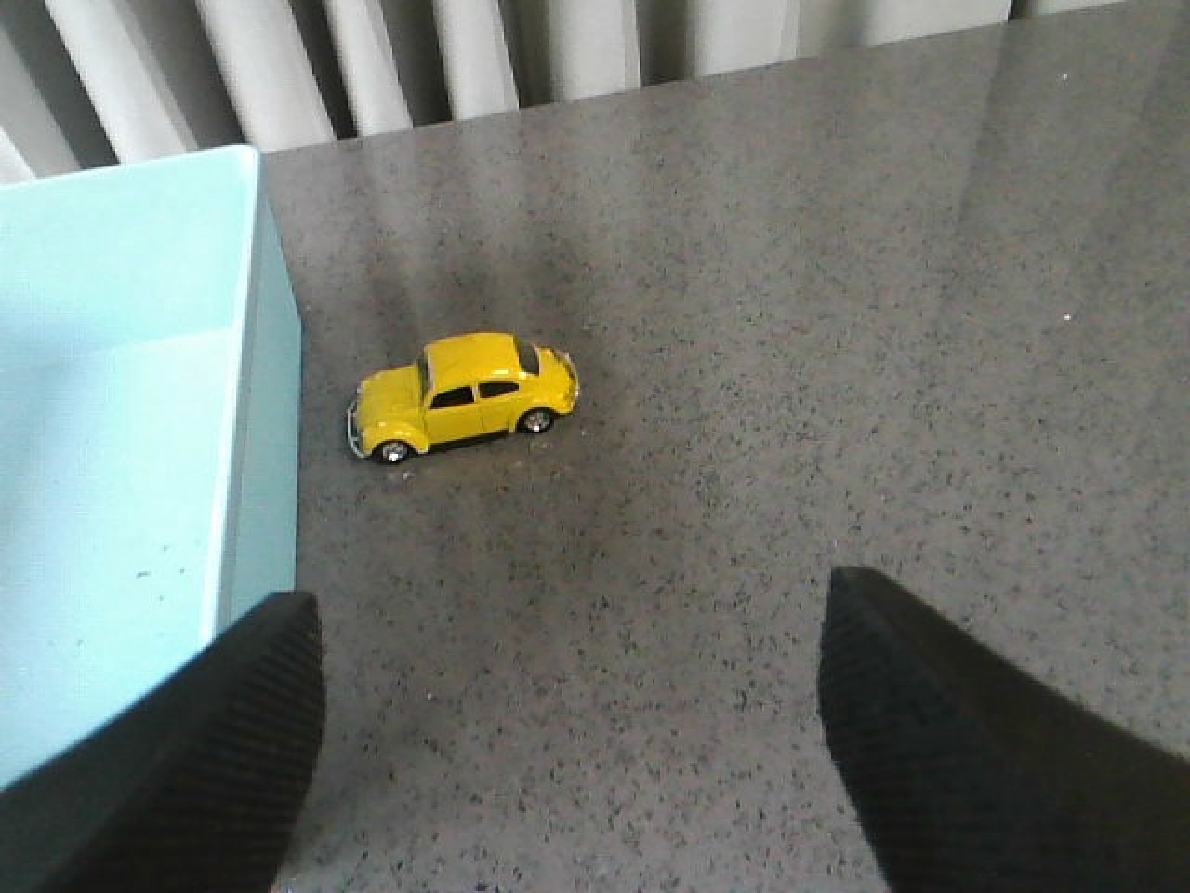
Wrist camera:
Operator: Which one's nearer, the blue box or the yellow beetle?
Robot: the yellow beetle
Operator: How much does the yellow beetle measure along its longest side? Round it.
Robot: 0.11 m
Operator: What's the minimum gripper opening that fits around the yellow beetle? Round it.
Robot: 0.05 m
